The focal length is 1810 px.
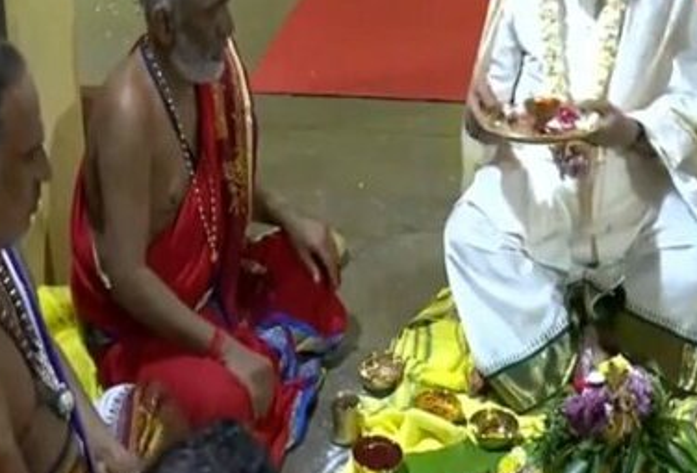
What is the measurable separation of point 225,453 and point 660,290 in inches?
85.1

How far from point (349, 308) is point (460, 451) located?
93 cm

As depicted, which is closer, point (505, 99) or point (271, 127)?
point (505, 99)

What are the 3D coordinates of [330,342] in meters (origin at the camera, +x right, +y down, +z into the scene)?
(-0.04, 0.24, 4.07)

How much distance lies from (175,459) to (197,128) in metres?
1.89

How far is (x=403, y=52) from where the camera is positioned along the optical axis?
611cm

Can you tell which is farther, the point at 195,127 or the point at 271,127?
the point at 271,127

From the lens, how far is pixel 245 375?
3496mm

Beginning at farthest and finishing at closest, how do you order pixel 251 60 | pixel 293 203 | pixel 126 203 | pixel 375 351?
pixel 251 60, pixel 293 203, pixel 375 351, pixel 126 203

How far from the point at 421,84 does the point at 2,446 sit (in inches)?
132

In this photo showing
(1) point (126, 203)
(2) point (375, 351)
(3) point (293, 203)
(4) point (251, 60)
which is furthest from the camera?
(4) point (251, 60)

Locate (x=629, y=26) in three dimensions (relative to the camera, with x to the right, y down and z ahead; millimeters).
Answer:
(597, -445, 3831)

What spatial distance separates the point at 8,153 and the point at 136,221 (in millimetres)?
869

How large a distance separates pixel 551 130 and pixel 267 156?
1.67 meters

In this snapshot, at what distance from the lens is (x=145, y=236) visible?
3.54 m

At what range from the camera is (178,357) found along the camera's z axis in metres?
3.53

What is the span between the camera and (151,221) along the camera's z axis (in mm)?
3602

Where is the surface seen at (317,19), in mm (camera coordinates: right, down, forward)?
(-110, -778, 6492)

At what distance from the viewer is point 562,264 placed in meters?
3.88

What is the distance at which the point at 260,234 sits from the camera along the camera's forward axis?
416cm

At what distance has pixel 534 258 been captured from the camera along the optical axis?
389 centimetres

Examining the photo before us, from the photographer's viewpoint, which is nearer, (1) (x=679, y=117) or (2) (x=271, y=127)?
(1) (x=679, y=117)

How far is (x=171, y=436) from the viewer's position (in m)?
3.18
